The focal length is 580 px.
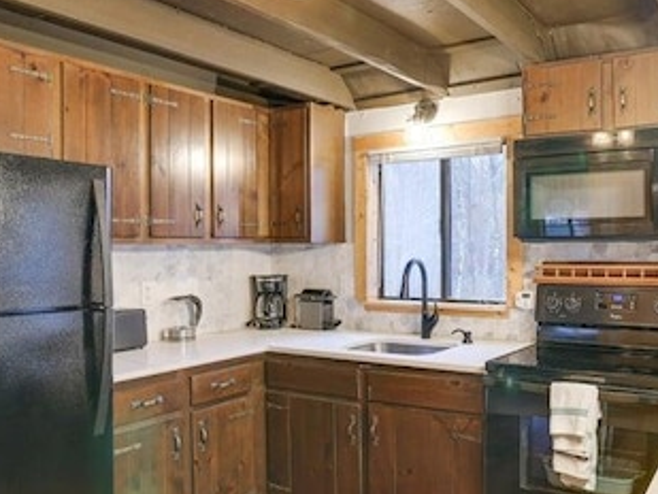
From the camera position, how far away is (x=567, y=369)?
209 cm

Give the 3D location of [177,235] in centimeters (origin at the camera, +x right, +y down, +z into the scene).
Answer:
(-70, -6, 312)

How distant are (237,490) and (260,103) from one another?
7.16ft

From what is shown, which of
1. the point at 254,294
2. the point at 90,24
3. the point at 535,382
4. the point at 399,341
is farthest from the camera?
the point at 254,294

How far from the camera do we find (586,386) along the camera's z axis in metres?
1.97

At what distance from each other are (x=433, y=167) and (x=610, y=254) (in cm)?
116

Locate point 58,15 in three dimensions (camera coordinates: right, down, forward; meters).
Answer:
(-1.00, -0.90, 2.57)

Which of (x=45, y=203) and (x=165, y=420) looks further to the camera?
(x=165, y=420)

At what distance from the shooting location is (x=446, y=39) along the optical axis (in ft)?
9.49

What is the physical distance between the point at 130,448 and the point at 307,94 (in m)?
1.97

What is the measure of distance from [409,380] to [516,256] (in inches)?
34.1

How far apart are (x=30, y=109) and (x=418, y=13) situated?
1.63m

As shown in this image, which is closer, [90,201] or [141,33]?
[90,201]

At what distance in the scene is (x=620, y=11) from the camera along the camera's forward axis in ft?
7.68

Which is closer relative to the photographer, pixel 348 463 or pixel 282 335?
pixel 348 463

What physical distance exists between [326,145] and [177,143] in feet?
2.68

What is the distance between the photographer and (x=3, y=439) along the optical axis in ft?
6.75

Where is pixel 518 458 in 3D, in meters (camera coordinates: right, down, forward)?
(0.76, 0.84, 2.17)

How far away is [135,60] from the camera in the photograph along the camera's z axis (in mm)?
3189

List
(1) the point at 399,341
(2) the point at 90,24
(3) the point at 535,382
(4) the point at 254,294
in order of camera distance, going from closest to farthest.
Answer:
(3) the point at 535,382, (2) the point at 90,24, (1) the point at 399,341, (4) the point at 254,294

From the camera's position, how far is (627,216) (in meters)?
2.20

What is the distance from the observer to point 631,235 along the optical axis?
2.18 meters

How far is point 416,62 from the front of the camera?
2.95 metres
